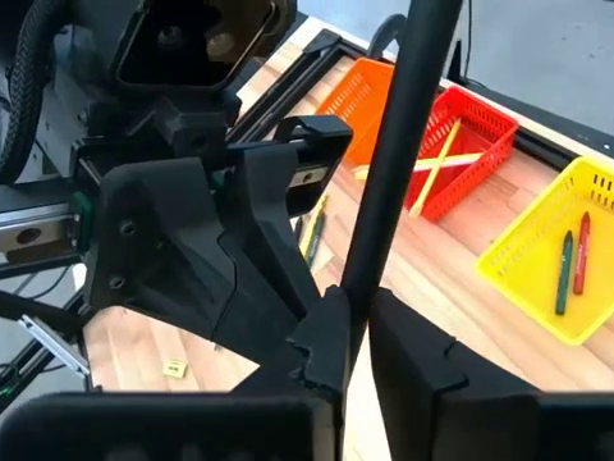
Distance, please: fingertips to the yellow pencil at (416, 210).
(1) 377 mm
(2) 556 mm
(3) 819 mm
1
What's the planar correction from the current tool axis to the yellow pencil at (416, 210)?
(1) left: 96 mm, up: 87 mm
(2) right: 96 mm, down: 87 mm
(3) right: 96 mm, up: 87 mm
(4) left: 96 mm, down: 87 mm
2
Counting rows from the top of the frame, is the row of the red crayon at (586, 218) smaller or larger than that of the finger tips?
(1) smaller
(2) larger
1
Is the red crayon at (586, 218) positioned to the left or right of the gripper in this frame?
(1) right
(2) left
1
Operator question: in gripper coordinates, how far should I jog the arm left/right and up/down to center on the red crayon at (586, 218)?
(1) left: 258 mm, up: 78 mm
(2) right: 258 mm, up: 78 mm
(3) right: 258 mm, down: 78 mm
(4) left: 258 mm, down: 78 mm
3
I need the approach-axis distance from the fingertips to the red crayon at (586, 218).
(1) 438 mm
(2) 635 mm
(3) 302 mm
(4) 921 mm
3
